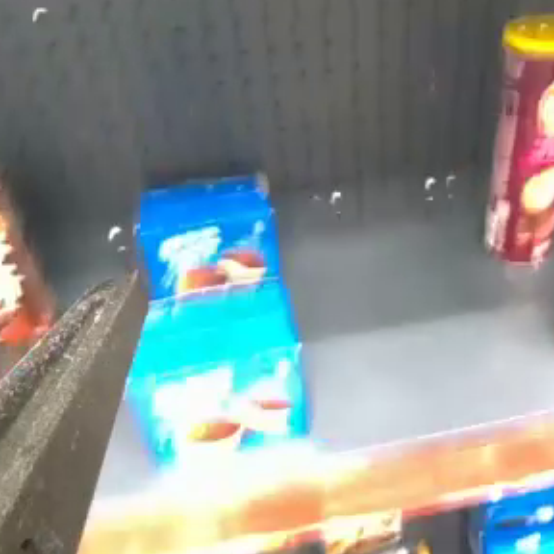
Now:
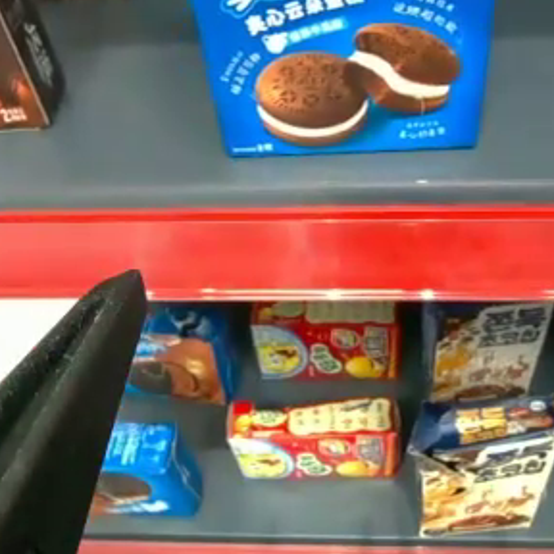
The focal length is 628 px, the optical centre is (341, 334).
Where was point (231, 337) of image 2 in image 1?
hidden
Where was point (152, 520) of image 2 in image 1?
out of view
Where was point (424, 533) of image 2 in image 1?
out of view
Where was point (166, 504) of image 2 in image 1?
out of view
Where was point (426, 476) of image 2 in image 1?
out of view
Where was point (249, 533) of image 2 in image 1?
out of view
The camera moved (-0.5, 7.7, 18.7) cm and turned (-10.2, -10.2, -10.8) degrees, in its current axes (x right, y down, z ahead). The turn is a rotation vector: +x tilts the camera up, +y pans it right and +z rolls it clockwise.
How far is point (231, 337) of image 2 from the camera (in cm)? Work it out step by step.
Same point in image 1: hidden, so can't triangulate
Estimated depth ≈ 65.1 cm
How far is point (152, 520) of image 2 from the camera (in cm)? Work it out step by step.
Same point in image 1: out of view, so can't triangulate
Estimated depth ≈ 60.1 cm
